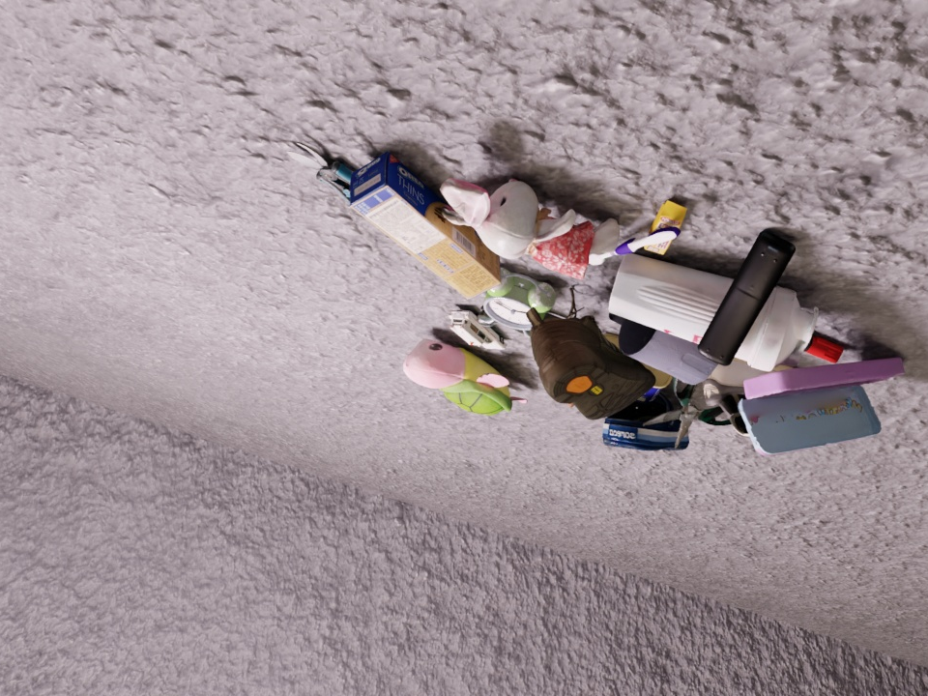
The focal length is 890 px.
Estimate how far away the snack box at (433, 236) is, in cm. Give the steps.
Opposite edges: (358, 169), (492, 287)
Real size across the view: about 20.4 cm
Apparent size = sqrt((492 - 358)^2 + (287 - 169)^2) = 179 px
Depth = focal length * real size / apparent size = 890 * 20.4 / 179 = 101.4 cm
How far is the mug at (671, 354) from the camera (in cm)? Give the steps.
Opposite edges: (610, 317), (718, 365)
Real size across the view: about 14.8 cm
Apparent size = sqrt((718 - 610)^2 + (365 - 317)^2) = 118 px
Depth = focal length * real size / apparent size = 890 * 14.8 / 118 = 111.6 cm
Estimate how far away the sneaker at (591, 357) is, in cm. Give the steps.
Opposite edges: (528, 311), (631, 405)
Real size across the view: about 17.7 cm
Apparent size = sqrt((631 - 528)^2 + (405 - 311)^2) = 139 px
Depth = focal length * real size / apparent size = 890 * 17.7 / 139 = 113.3 cm
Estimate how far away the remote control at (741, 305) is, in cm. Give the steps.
Opposite edges: (782, 234), (712, 360)
Real size across the view: about 14.9 cm
Apparent size = sqrt((782 - 712)^2 + (360 - 234)^2) = 144 px
Depth = focal length * real size / apparent size = 890 * 14.9 / 144 = 92.1 cm
